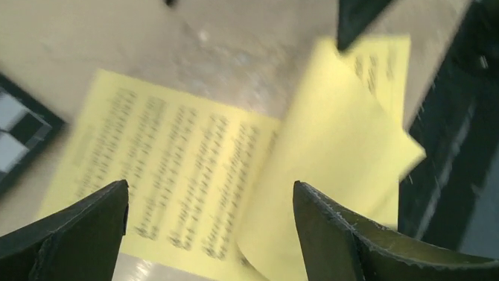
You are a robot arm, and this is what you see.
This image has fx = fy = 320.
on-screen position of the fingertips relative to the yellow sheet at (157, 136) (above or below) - below
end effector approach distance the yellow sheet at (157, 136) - 191 millimeters
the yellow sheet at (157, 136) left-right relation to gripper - left
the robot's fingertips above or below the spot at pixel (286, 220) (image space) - above
